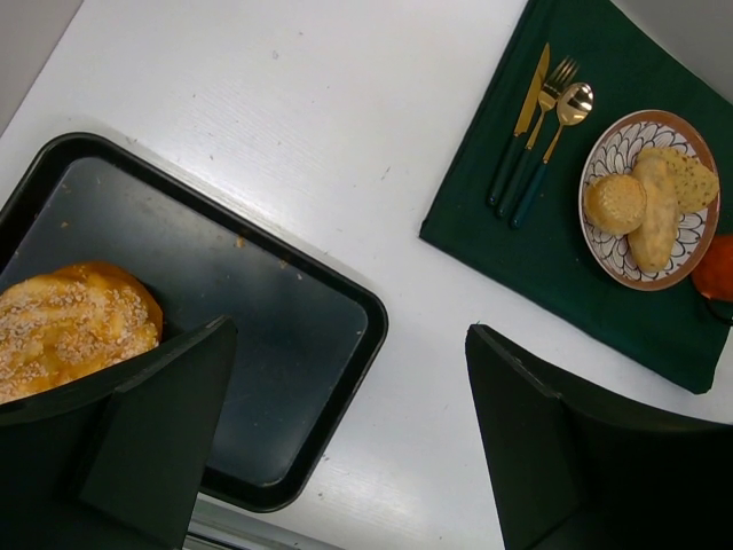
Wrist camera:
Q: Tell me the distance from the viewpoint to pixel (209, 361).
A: About 4.9 in
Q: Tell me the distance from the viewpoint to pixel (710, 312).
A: About 22.5 in
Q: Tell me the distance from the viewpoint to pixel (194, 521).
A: About 16.2 in
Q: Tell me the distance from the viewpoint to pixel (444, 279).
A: About 19.2 in
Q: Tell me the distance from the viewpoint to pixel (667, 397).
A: About 23.1 in
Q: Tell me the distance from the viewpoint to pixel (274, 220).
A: About 17.2 in
